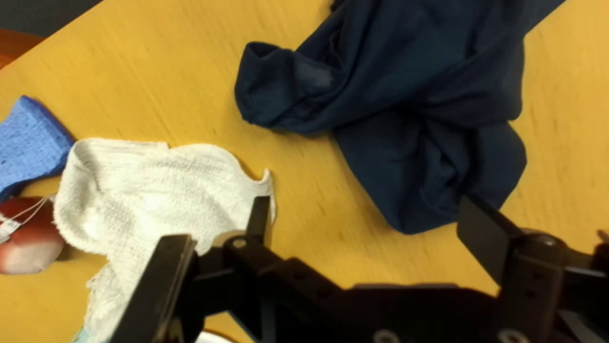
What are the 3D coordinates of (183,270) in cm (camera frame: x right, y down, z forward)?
(-3.4, 2.7, 9.7)

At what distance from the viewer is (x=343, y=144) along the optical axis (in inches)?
11.98

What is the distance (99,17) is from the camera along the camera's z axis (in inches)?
11.67

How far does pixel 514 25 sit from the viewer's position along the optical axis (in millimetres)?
227

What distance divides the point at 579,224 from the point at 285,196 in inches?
11.43

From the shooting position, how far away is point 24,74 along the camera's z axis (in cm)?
32.0

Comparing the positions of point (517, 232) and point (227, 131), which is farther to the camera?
point (227, 131)

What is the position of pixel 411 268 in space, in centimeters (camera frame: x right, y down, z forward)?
(11.5, 10.3, 37.5)

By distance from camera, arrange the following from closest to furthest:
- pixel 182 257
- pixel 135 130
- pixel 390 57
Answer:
pixel 182 257 → pixel 390 57 → pixel 135 130

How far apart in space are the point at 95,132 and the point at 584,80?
1.437ft

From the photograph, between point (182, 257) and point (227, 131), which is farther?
point (227, 131)

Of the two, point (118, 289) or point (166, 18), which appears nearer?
point (166, 18)

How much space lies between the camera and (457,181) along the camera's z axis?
0.291 m

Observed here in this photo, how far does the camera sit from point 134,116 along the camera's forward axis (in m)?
0.329

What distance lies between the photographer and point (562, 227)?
1.133 feet

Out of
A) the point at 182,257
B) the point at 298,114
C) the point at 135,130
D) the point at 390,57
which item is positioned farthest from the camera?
the point at 135,130

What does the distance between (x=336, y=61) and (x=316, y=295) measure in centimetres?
20.7

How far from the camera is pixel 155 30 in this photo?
0.976 ft

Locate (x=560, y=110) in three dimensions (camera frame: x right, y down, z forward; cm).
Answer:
(22.1, -5.4, 30.1)

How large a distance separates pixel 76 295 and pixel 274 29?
15.57 inches

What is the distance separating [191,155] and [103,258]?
0.183 metres

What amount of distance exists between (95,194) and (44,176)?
0.056 metres

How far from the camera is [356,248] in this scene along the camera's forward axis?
1.215ft
